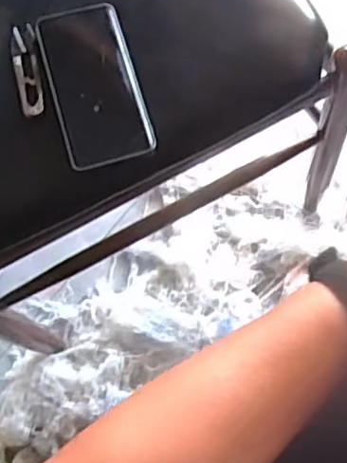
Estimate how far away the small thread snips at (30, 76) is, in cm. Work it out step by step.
Opposite edges: (20, 26), (35, 118)
Physical size parallel to the image plane ≈ 8.8 cm
Size in pixels = √((35 − 20)² + (118 − 26)²) = 93 px
Focal length ≈ 630 px
Depth = focal length × physical size ÷ size in pixels = 630 × 8.8 ÷ 93 = 59.6 cm
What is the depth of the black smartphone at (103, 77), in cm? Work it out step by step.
Opposite edges: (72, 10), (115, 164)
Physical size parallel to the image plane ≈ 15.1 cm
Size in pixels = √((115 − 72)² + (164 − 10)²) = 160 px
Depth = focal length × physical size ÷ size in pixels = 630 × 15.1 ÷ 160 = 59.5 cm
